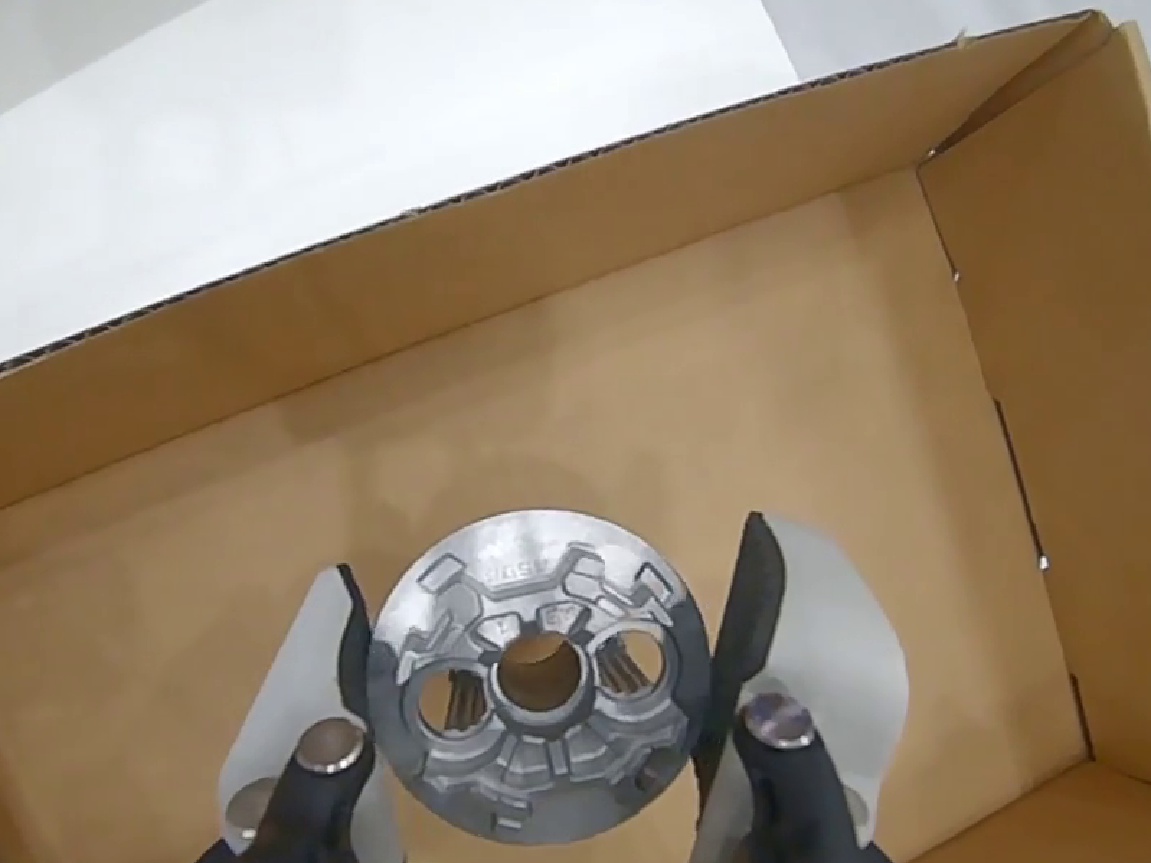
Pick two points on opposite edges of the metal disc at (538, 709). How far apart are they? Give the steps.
Actual span: about 5.3 cm
Edge pixels: (538, 510), (538, 842)
Span in pixels = 842 - 510 = 332 px
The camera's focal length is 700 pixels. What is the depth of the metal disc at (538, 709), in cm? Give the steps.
Distance = focal length * actual span / span in pixels = 700 * 5.3 / 332 = 11.2 cm
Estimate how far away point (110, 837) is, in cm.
16.9
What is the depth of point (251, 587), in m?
0.171
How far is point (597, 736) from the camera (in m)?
0.111
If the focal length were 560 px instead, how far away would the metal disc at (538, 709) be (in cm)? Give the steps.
Distance = focal length * actual span / span in pixels = 560 * 5.3 / 332 = 8.9 cm
